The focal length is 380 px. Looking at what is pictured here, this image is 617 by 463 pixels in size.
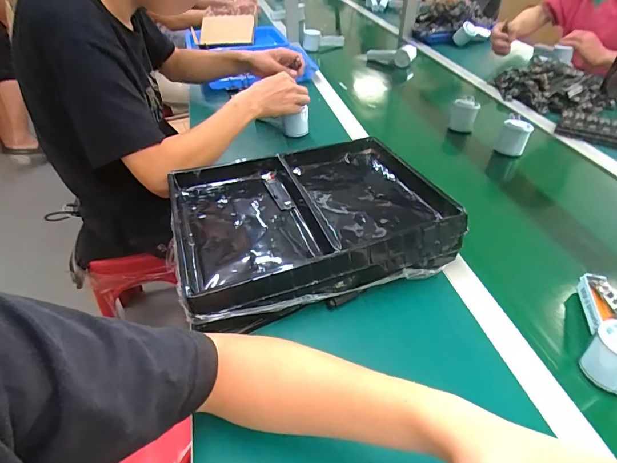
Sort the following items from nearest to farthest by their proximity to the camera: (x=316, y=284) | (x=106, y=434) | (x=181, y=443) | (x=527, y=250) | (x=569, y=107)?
(x=106, y=434) → (x=316, y=284) → (x=181, y=443) → (x=569, y=107) → (x=527, y=250)

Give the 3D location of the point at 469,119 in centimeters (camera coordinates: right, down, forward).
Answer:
(36.3, -25.3, 85.9)

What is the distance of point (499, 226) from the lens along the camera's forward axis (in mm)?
1481

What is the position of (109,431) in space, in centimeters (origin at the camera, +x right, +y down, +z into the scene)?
(-13.2, 13.3, 25.3)

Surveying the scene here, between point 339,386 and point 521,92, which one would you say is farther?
point 521,92

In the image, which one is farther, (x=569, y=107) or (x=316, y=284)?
(x=569, y=107)

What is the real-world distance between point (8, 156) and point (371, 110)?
2.085 metres

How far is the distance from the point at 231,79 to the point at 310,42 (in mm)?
471

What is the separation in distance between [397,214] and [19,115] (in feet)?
7.502

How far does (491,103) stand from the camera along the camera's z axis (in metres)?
1.153

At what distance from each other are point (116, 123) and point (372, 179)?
445 millimetres

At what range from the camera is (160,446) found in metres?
0.619

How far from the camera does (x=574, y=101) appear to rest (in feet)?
3.088

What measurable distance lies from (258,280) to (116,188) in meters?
0.535

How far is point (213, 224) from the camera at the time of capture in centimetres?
55.7

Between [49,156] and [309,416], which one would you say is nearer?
[309,416]

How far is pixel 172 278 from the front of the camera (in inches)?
39.93

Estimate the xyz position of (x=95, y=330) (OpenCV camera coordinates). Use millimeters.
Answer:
(-150, 70, 268)

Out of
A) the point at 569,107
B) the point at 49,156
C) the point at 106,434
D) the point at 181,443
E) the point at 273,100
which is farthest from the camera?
the point at 569,107

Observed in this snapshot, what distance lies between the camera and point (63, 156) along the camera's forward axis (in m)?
0.794

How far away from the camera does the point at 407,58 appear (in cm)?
120.4

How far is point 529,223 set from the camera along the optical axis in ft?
4.699

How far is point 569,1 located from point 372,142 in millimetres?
1146
